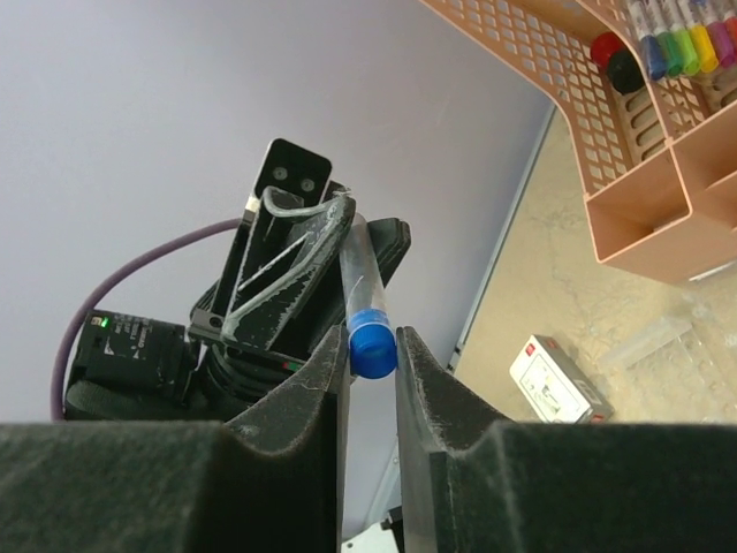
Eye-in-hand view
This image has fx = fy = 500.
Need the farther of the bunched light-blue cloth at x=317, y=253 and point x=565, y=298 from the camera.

no bunched light-blue cloth in view

Find the white box. Give the pixel, then the depth in centimetres.

x=559, y=380, 48.7 centimeters

